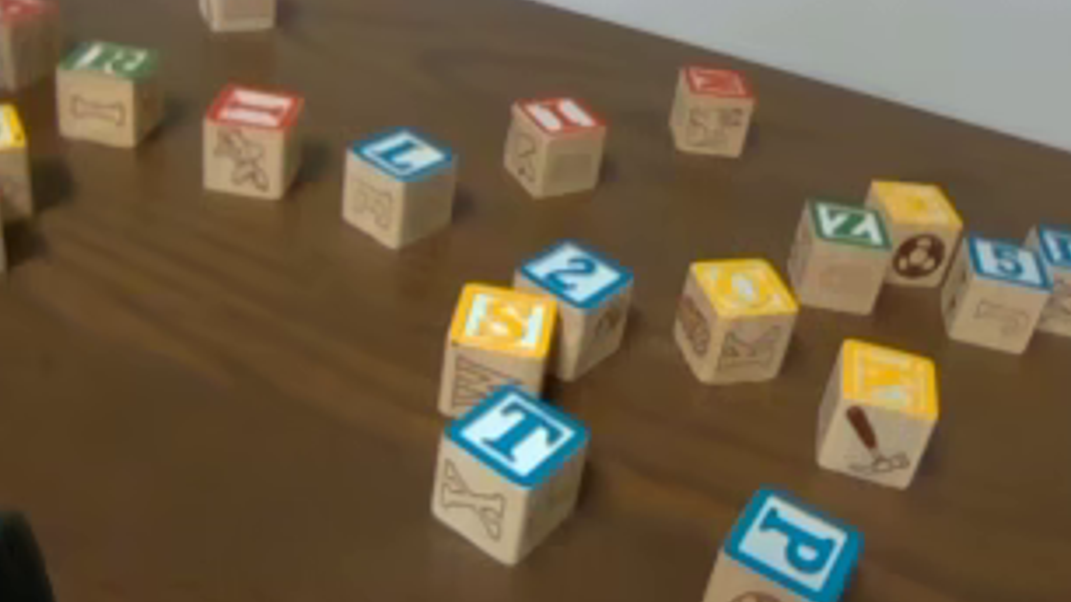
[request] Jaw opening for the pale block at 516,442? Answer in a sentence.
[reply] The pale block at 516,442 is roughly 40 millimeters across.
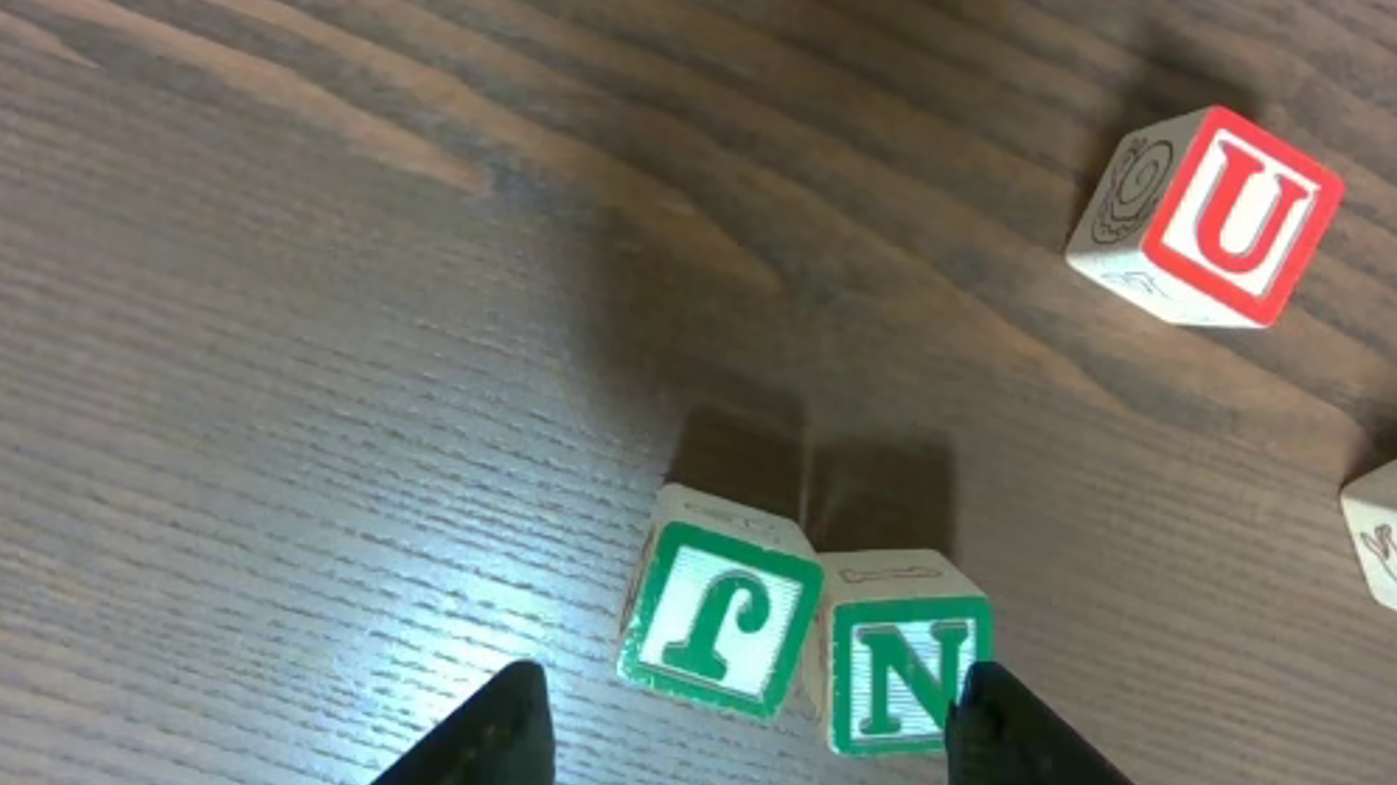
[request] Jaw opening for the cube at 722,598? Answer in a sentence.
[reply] The cube at 722,598 is roughly 31 millimeters across.
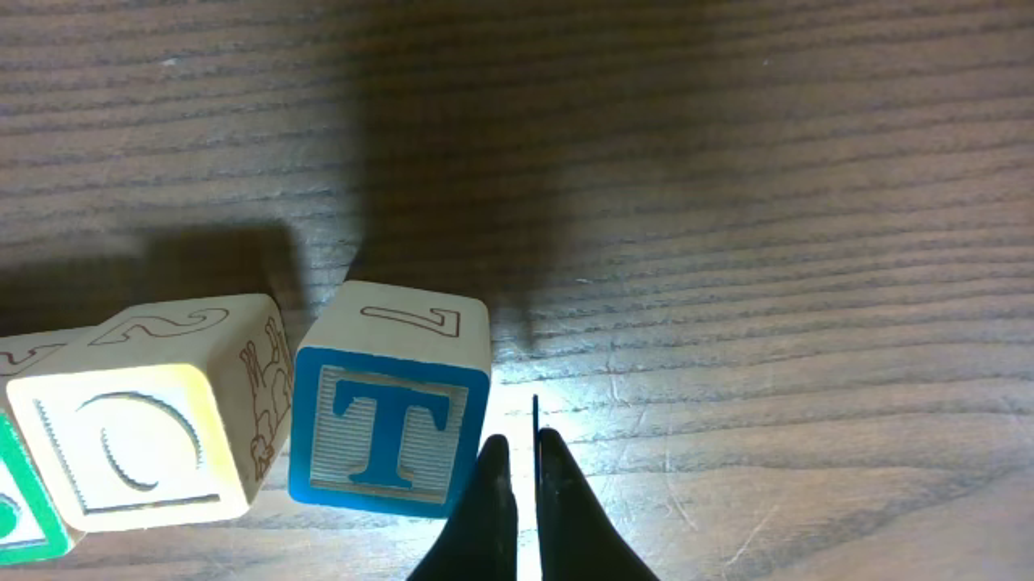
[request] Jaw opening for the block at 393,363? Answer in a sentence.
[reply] The block at 393,363 is roughly 29 millimeters across.
